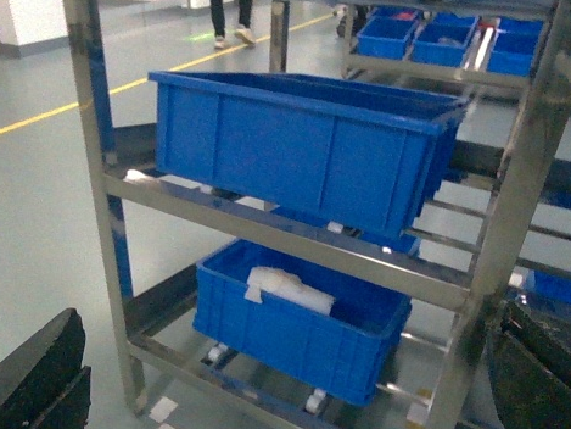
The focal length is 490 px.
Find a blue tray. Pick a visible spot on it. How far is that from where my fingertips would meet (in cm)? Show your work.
Where the fingertips would meet: at (289, 328), depth ≈ 10.0 cm
Blue tray: at (336, 351), depth ≈ 93.6 cm
Forward = object depth - fingertip depth = 93.6 - 10.0 = 83.6 cm
Right of the fingertips ≈ 16.2 cm
Down from the fingertips ≈ 23.4 cm
Distance = √(forward² + right² + down²) = √(83.6² + 16.2² + 23.4²) = 88.3 cm
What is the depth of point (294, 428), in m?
0.912
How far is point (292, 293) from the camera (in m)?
0.970
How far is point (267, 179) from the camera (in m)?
0.773
